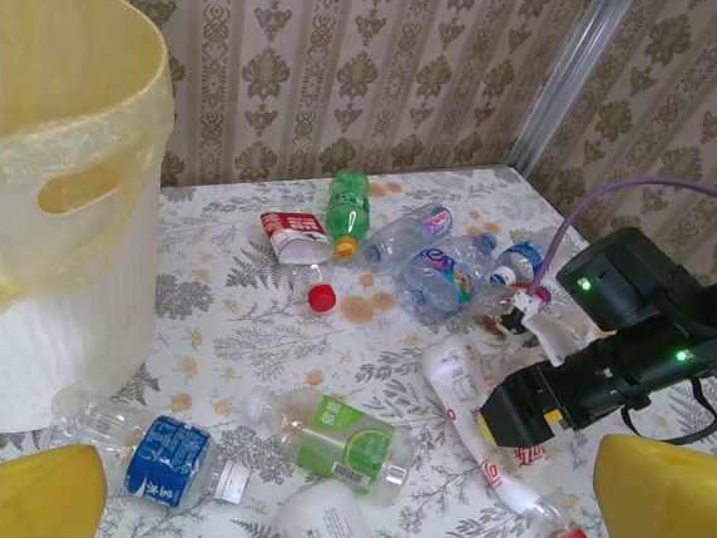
Would you say my fingertips are to the right of the blue label at column 166, row 459? Format: JSON
=> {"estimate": true}
If the green label at column 347, row 442 were picked up and set down at the blue label at column 166, row 459, which way would it have moved across the image: left or right? Format: JSON
=> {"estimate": "left"}
After a forward step of 50 cm, would the gripper's fingertips sit beyond the green label at column 347, row 442? Format: JSON
=> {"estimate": true}
